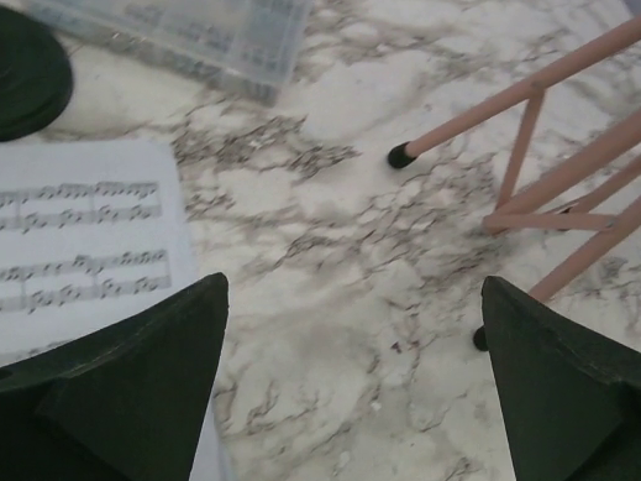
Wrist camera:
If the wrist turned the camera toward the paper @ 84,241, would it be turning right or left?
left

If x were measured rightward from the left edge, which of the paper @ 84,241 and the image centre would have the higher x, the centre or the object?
the centre

